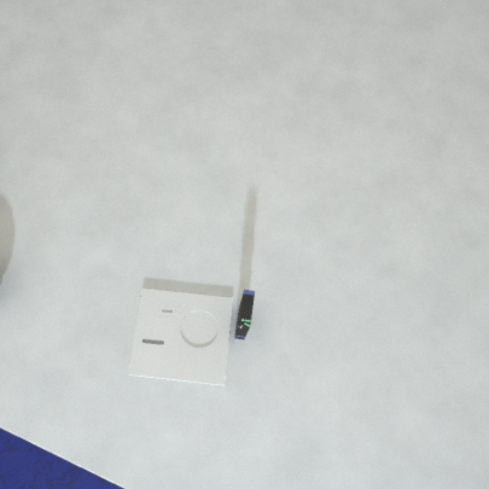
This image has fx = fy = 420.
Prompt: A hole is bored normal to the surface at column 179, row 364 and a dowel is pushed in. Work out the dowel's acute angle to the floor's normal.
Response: 0 degrees

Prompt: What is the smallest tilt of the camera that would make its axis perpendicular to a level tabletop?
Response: 24 degrees

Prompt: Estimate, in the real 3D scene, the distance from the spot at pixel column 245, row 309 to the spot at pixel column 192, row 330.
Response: 11 cm

